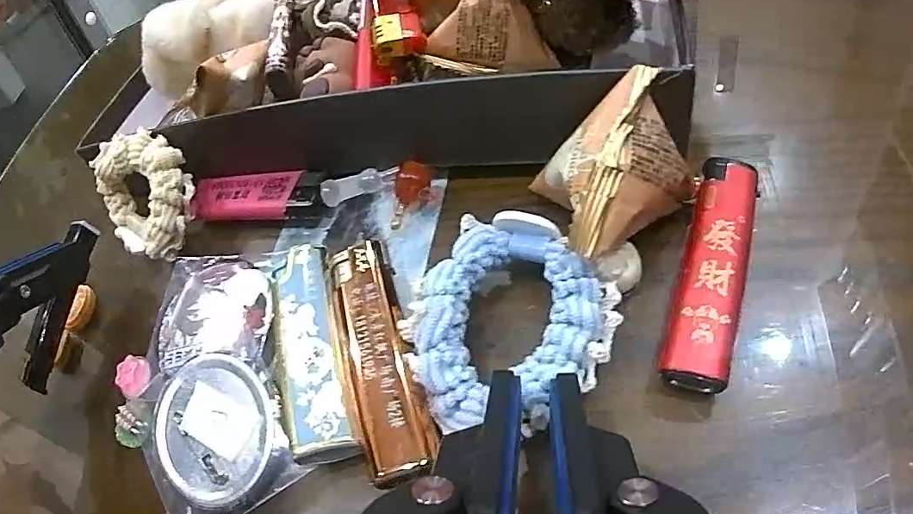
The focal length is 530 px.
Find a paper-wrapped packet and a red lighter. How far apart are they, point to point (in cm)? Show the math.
Paper-wrapped packet: at (615, 168), depth: about 14.1 cm
Red lighter: at (710, 280), depth: about 14.4 cm
Offset across the image: about 4.2 cm
Depth offset = 14.4 - 14.1 = 0.3 cm
Distance = sqrt(offset across the image^2 + depth offset^2) = sqrt(4.2^2 + 0.3^2) = 4.2 cm
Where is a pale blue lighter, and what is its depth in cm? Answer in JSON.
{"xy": [309, 358], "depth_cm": 14.9}
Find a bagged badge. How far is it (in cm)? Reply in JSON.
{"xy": [214, 392], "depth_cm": 14.8}
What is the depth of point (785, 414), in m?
0.130
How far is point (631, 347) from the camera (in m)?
0.151
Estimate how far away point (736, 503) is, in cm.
11.9
